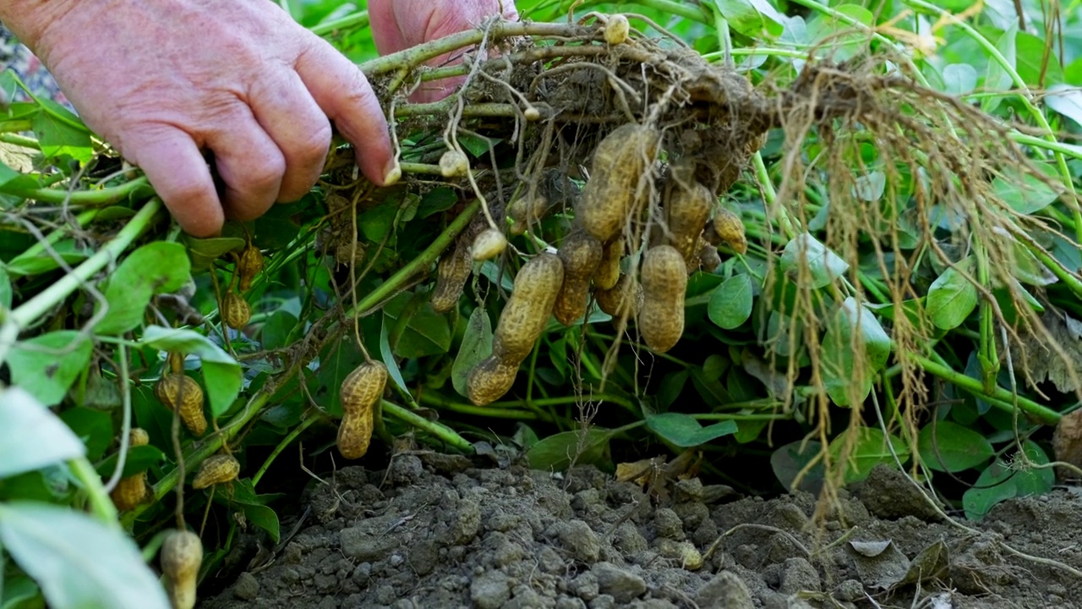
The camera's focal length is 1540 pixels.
Not the pixel distance, the real one: how far is the large peanut pod near (x=615, y=179) from the spot at (x=296, y=89)? (in mm) -> 112mm
How much distance separates the camera from the spot at (x=275, y=42)? (in mm) -> 516mm
How distant is the spot at (x=275, y=42) from the spot at (x=665, y=263)? (in mm) -> 151mm
Quick one: depth of the large peanut pod near (x=615, y=179)? (in mm) -> 495mm
At what distance from the camera does the spot at (x=128, y=194) appear? (in mm) -> 508mm
How far is the spot at (x=296, y=89) from me, looking through this camera? (in mm) -> 513mm
